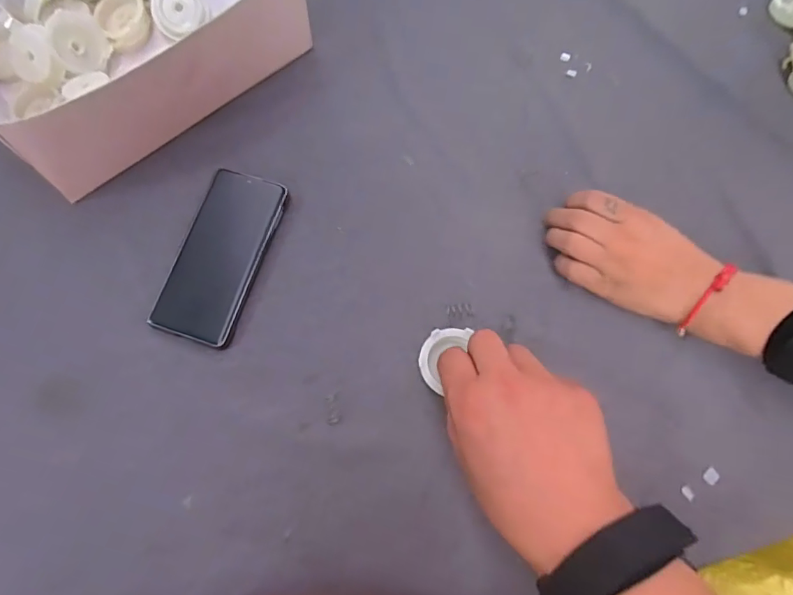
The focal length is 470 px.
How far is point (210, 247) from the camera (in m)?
0.407
